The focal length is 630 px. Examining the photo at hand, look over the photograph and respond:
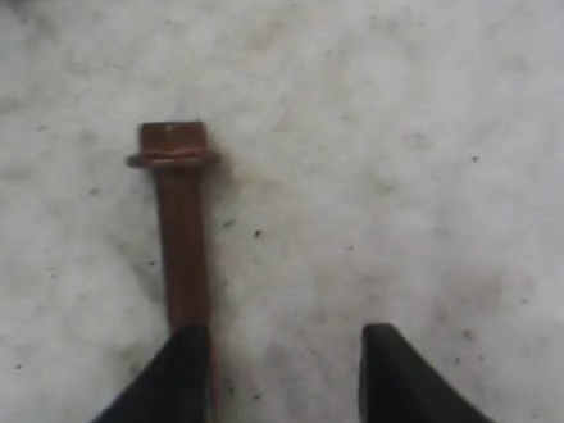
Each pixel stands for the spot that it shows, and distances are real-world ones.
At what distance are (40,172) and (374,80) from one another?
0.080m

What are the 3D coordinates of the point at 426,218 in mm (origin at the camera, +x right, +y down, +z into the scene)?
(35, 2, 151)

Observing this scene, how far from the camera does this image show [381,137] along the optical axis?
14.8 centimetres

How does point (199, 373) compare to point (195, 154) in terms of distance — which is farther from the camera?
point (195, 154)

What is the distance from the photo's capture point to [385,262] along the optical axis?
5.93 inches

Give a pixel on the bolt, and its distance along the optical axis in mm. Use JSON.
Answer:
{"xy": [181, 226], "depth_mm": 135}

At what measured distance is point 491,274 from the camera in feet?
0.502

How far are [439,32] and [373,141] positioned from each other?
30 mm

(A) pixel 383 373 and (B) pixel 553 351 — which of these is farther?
(B) pixel 553 351

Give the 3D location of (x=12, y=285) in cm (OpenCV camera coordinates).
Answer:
(-6.1, 1.7, 14.5)

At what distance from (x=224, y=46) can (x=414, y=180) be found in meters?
0.055

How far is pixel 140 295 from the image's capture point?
0.147 m

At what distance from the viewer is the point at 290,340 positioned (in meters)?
0.151

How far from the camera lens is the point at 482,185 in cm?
15.1

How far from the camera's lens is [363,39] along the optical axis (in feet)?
0.479

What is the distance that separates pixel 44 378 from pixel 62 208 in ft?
0.130

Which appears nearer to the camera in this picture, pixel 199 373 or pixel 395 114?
pixel 199 373

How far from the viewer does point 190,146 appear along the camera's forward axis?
0.130 metres
